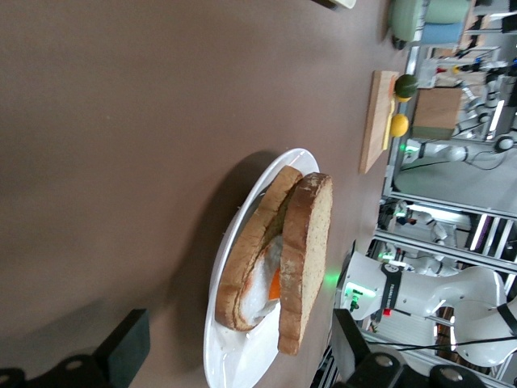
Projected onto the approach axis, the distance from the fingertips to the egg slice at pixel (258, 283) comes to 8.0 cm.
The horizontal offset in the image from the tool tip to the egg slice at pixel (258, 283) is 0.8 cm right.
